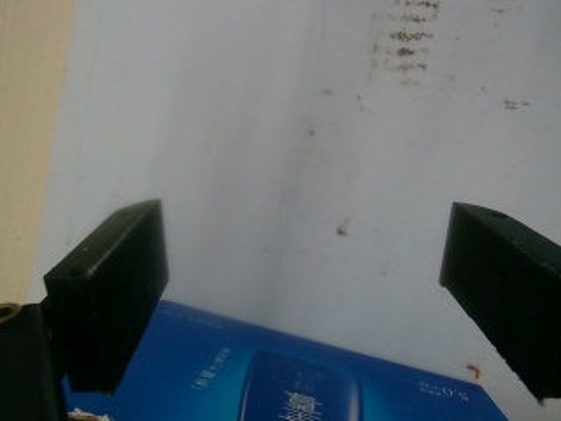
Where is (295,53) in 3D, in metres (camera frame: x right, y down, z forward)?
(0.011, -0.116, 0.280)

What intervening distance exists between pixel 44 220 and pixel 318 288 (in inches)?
9.06

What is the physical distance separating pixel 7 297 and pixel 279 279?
25.1cm

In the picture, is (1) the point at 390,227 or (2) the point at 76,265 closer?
(2) the point at 76,265

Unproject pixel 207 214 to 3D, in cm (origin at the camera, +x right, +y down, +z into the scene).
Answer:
(-5.6, 0.3, 29.1)

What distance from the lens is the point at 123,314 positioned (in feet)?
0.256

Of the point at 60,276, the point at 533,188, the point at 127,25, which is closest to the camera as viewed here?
the point at 60,276

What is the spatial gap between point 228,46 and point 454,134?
0.177m

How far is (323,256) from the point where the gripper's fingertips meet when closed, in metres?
0.173

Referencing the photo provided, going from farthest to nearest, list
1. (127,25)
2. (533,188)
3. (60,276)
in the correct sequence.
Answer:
(127,25)
(533,188)
(60,276)

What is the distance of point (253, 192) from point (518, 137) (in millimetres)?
188

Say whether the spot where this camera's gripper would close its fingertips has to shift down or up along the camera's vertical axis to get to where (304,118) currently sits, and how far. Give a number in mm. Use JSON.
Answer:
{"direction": "up", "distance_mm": 74}

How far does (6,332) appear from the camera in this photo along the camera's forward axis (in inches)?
2.36

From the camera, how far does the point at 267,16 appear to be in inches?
11.10

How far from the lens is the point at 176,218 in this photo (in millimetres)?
294

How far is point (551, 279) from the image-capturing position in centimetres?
7.0

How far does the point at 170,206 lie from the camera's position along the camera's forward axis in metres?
0.294

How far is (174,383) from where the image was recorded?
182 millimetres

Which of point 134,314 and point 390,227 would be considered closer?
point 134,314

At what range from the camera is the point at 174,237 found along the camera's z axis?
29.4 centimetres

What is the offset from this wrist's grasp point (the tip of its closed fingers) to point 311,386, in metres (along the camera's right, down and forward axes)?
(0.011, 0.091, 0.097)

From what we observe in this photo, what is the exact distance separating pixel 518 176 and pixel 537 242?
0.219 metres

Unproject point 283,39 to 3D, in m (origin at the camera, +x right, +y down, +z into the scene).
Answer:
(0.002, -0.127, 0.281)

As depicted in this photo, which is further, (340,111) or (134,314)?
(340,111)

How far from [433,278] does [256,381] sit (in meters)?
0.148

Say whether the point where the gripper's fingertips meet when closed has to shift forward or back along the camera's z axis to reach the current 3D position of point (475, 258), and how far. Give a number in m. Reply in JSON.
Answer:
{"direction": "back", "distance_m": 0.022}

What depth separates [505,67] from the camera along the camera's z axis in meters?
0.265
